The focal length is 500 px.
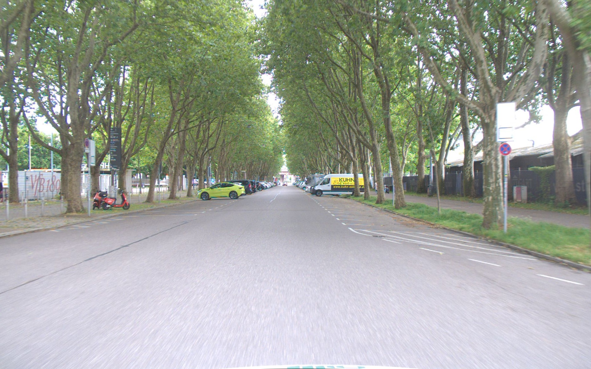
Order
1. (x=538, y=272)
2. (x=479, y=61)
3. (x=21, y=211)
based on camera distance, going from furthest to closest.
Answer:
(x=21, y=211) > (x=479, y=61) > (x=538, y=272)

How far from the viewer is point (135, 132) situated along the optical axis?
172 feet

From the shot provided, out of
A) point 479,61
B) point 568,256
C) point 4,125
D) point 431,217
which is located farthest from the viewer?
point 4,125

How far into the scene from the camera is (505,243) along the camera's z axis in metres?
15.1

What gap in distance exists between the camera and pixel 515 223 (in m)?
17.5

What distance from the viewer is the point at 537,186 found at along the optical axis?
30215 millimetres

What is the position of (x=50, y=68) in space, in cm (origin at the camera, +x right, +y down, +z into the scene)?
(-2292, -991, 4560)

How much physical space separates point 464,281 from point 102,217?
20775 millimetres

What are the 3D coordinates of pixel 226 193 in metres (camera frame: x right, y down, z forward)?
(-7.20, 1.07, 48.25)

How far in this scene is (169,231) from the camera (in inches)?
649

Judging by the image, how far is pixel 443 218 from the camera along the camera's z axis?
23841 millimetres

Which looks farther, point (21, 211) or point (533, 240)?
point (21, 211)

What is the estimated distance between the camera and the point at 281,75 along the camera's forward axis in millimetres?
43092

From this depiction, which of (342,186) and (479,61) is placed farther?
(342,186)

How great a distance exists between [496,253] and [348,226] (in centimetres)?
757

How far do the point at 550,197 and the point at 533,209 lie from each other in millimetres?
4302

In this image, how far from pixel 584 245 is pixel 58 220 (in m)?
20.9

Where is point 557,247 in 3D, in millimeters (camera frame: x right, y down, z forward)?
(6460, 1569, 12476)

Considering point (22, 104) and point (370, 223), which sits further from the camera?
point (22, 104)

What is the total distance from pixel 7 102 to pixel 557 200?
32326 millimetres

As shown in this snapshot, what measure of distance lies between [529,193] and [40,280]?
96.4 feet

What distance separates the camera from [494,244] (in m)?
14.6

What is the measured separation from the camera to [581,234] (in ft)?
45.0
